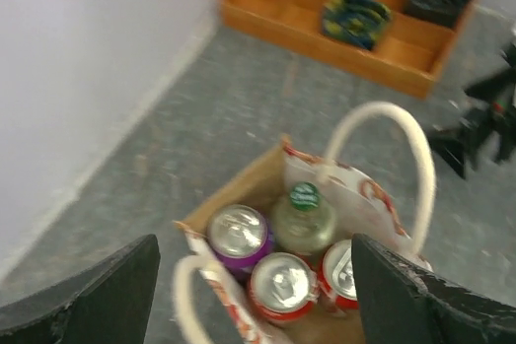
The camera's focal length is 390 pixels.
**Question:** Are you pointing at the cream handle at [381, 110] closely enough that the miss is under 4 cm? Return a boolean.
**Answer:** false

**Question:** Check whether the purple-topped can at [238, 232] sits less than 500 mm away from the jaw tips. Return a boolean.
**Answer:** true

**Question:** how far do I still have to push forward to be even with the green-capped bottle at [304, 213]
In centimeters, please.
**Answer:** 11.5 cm

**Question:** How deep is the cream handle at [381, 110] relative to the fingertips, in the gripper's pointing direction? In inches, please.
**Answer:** 5.2 in

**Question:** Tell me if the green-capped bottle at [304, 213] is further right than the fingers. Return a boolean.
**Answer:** true

